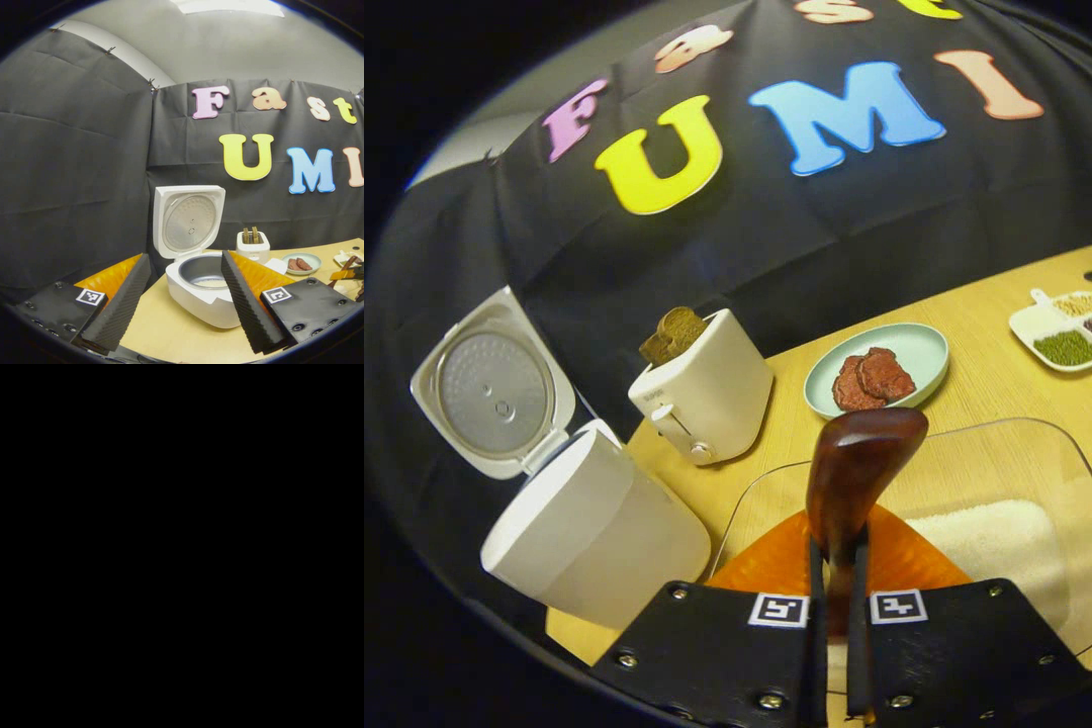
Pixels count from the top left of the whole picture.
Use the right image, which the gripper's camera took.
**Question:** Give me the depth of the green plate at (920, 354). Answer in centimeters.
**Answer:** 36.5 cm

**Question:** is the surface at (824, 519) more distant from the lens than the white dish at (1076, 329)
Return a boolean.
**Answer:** false

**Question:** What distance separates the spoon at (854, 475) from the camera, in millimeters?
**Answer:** 77 mm

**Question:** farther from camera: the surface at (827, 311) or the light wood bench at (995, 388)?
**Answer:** the surface at (827, 311)

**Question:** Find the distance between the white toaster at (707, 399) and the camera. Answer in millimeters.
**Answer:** 403 mm

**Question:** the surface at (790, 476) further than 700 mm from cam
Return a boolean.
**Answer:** false

